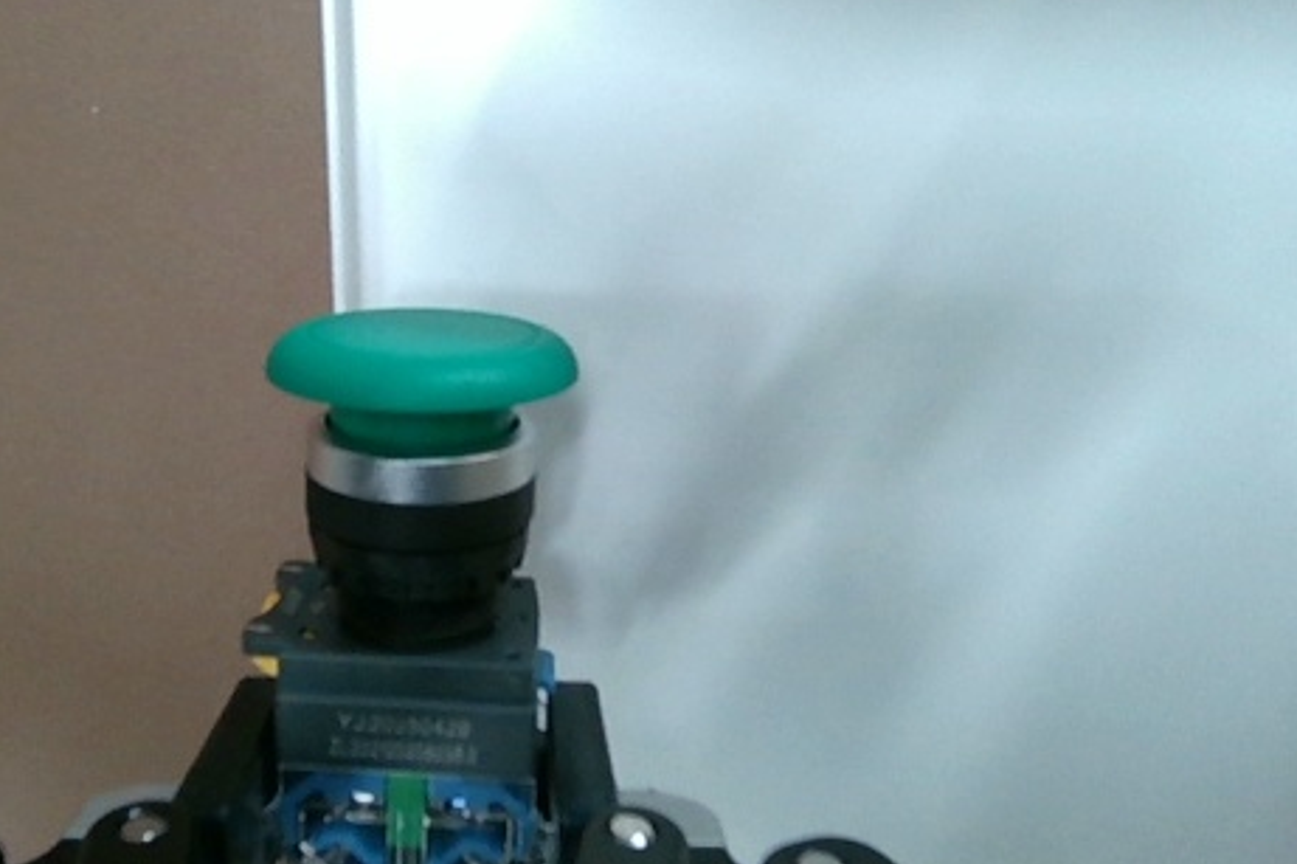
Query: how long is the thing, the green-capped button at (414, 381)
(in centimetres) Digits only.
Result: 3.9
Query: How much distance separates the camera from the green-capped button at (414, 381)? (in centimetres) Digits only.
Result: 13.5
